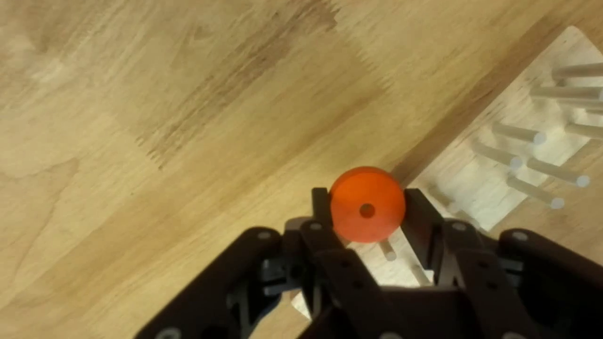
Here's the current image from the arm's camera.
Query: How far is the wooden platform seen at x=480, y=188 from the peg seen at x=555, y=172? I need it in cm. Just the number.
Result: 3.5
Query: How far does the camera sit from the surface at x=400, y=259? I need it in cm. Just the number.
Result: 20.8
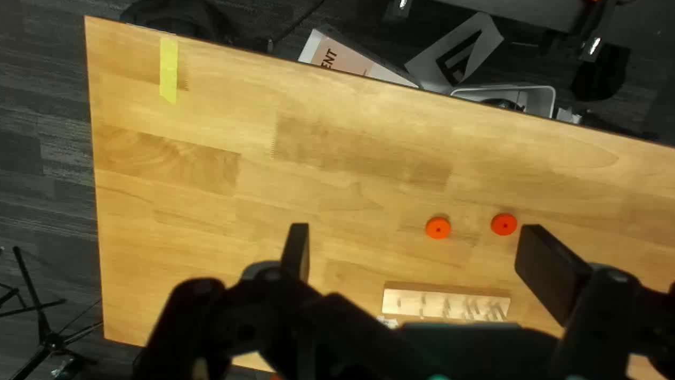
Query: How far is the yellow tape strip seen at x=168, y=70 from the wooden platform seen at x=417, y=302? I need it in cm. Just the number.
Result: 54.6
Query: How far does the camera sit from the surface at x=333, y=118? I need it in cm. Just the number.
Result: 57.2
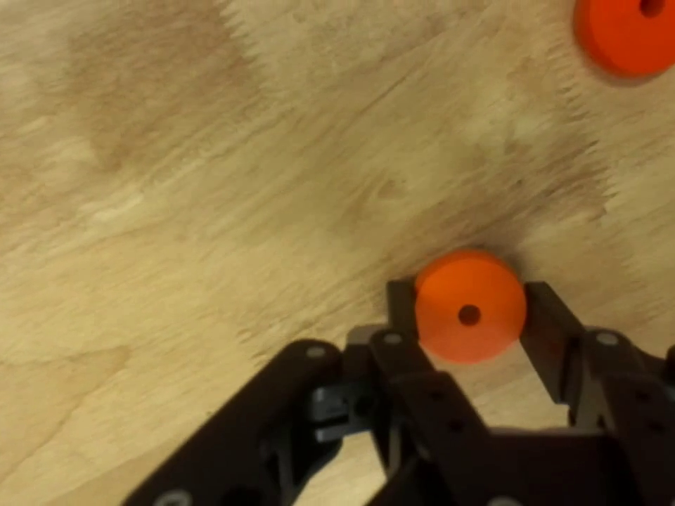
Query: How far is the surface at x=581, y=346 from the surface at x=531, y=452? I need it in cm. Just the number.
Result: 4.3
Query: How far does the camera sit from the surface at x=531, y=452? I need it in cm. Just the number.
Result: 8.8
